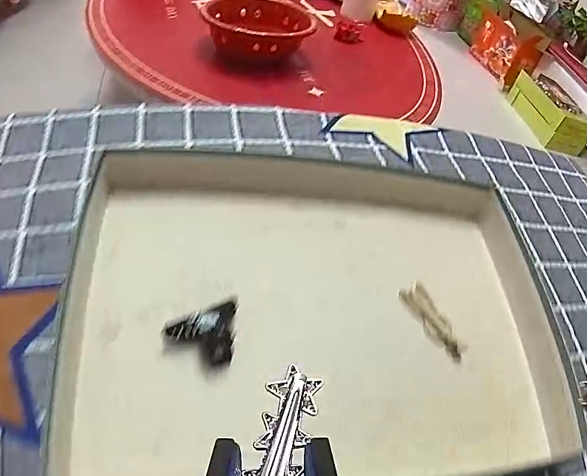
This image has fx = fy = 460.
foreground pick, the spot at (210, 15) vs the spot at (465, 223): the spot at (465, 223)
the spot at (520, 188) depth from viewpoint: 41.0 cm
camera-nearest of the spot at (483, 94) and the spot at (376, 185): the spot at (376, 185)
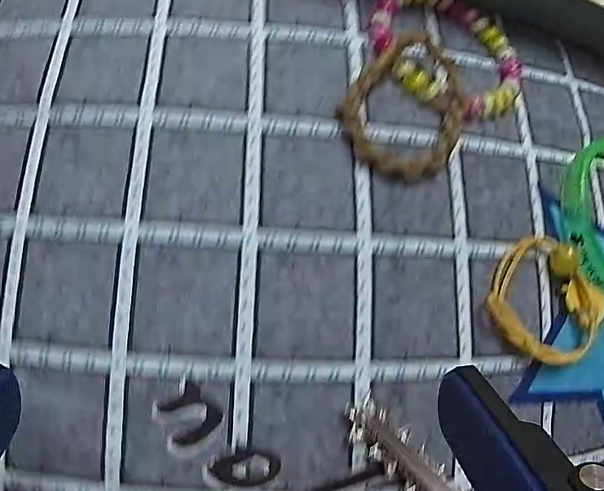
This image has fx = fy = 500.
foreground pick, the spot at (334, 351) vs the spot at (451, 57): the spot at (334, 351)
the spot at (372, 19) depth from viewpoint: 20.2 cm
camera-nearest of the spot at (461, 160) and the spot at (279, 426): the spot at (279, 426)
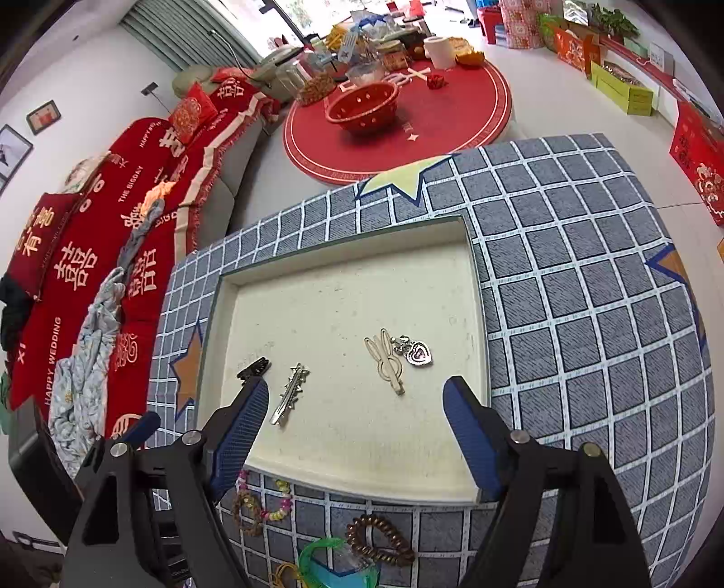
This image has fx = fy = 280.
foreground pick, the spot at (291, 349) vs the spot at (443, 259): the spot at (443, 259)
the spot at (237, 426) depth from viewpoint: 8.2 cm
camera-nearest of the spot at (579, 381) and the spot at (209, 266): the spot at (579, 381)
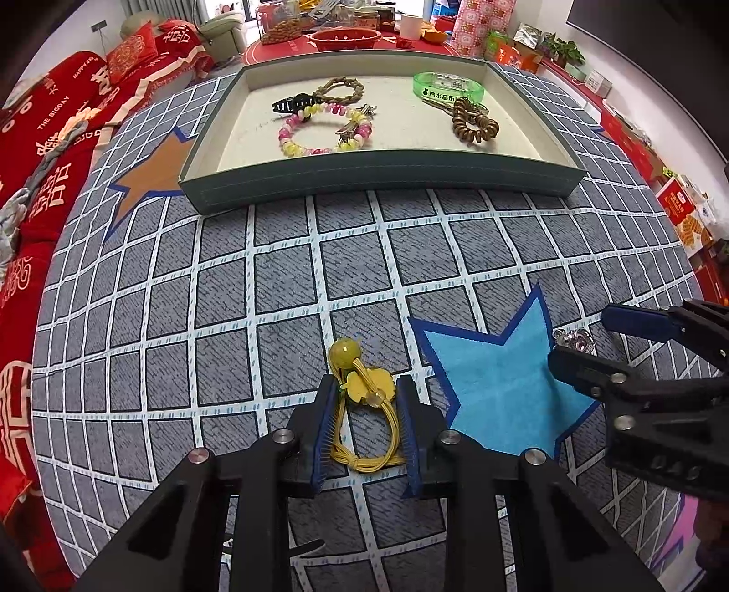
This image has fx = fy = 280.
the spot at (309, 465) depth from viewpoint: 6.9 cm
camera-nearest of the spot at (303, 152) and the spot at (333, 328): the spot at (333, 328)
